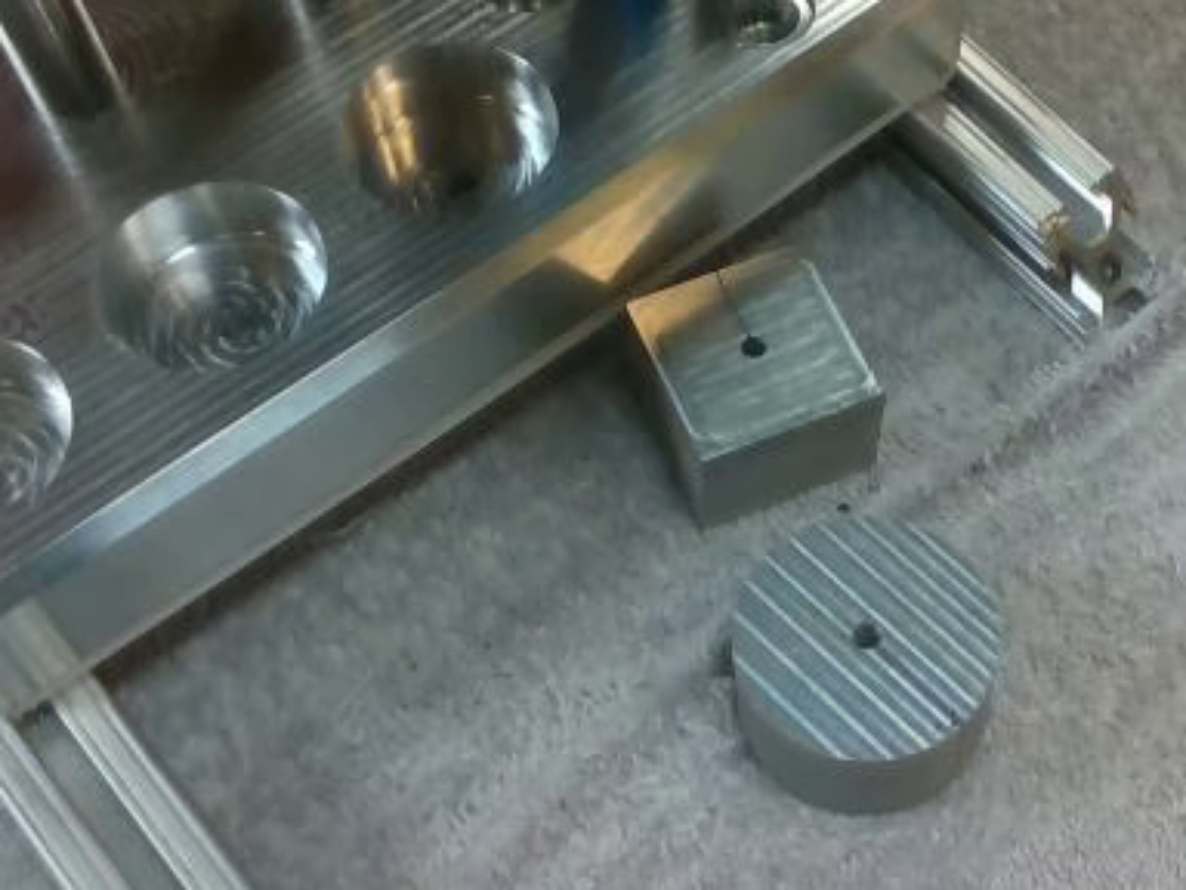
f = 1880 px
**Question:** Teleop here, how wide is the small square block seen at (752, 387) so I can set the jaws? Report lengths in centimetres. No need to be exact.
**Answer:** 4

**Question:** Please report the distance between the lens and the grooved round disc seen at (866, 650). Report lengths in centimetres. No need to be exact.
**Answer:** 34

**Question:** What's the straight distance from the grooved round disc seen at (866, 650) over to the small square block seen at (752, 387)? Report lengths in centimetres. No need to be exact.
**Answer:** 6

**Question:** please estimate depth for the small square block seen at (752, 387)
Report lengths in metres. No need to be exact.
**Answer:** 0.36

